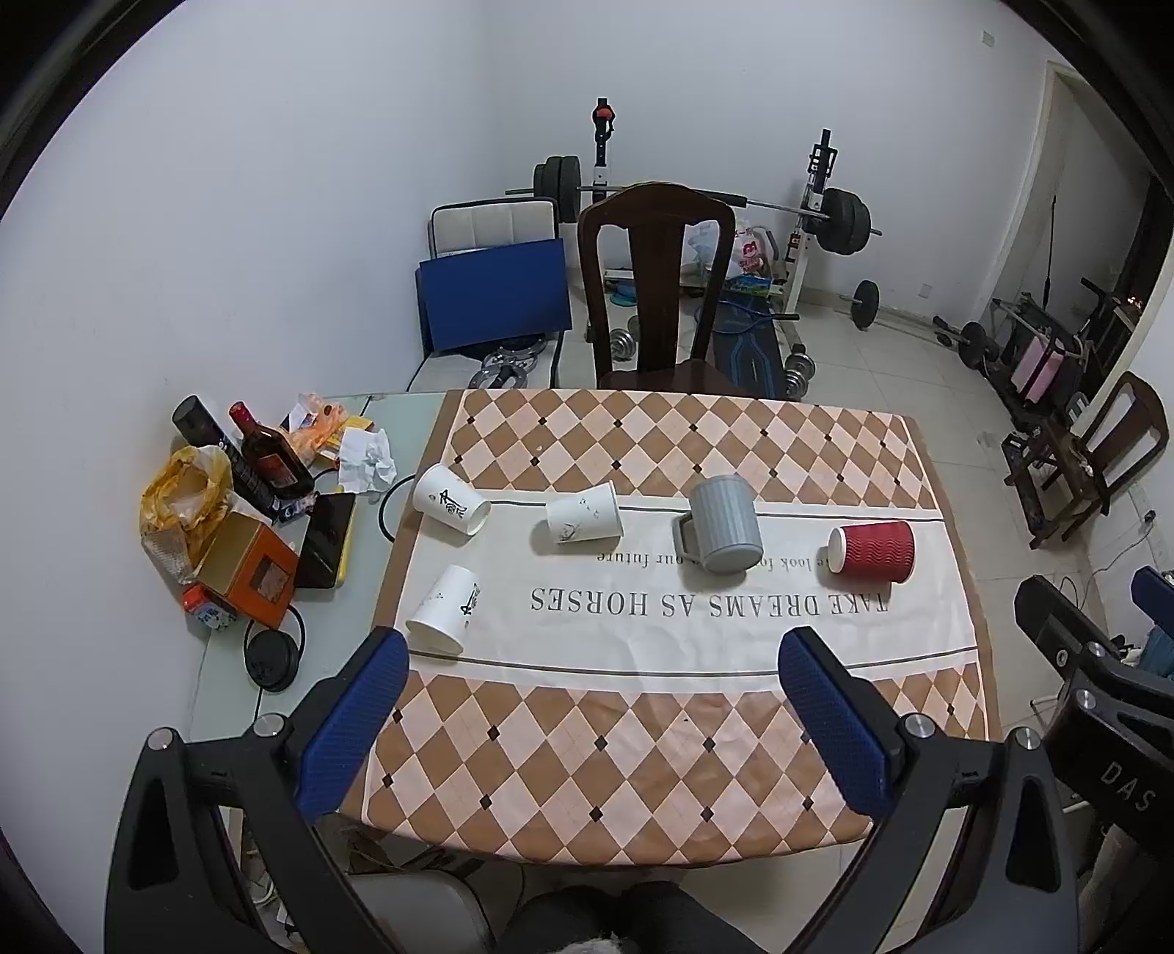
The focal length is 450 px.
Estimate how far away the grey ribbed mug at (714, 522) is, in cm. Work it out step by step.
Actual span ≈ 11.9 cm
Opposite edges: (707, 479), (723, 574)
Span in pixels = √((723 - 707)² + (574 - 479)²) = 96 px
Depth = focal length × actual span / span in pixels = 450 × 11.9 / 96 = 55.8 cm
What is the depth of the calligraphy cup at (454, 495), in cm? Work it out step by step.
Actual span ≈ 6.2 cm
Opposite edges: (441, 522), (462, 480)
Span in pixels = √((462 - 441)² + (522 - 480)²) = 47 px
Depth = focal length × actual span / span in pixels = 450 × 6.2 / 47 = 59.4 cm
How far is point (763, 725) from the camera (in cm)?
44.6
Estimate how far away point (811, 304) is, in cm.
227.8
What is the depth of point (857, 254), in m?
1.964
